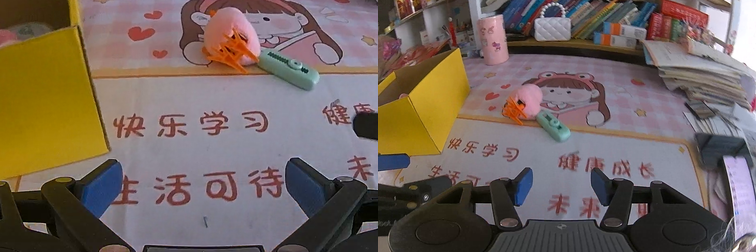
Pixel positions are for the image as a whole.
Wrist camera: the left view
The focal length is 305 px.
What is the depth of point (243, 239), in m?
0.19
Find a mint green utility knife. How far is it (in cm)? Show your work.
Pixel: (289, 70)
Edge pixels: (260, 56), (317, 83)
Size in pixels = √((317 − 260)² + (83 − 56)²) = 63 px
Physical size ≈ 6.7 cm
Distance from the camera = focal length × physical size / size in pixels = 305 × 6.7 / 63 = 32.4 cm
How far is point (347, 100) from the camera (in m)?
0.30
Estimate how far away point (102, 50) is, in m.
0.34
